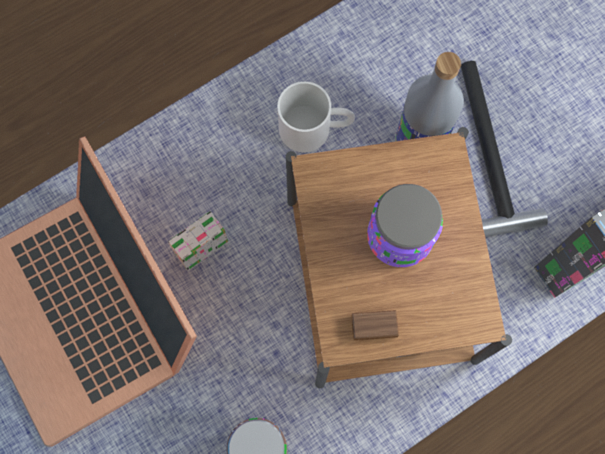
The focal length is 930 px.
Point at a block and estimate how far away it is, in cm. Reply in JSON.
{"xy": [374, 325], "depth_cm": 112.0}
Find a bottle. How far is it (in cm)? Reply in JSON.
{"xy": [432, 101], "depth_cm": 119.7}
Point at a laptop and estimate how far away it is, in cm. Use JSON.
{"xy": [85, 310], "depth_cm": 133.8}
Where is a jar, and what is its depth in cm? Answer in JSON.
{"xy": [404, 225], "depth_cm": 107.0}
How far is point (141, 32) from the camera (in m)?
2.50
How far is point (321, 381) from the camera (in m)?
1.22
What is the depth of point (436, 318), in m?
1.14
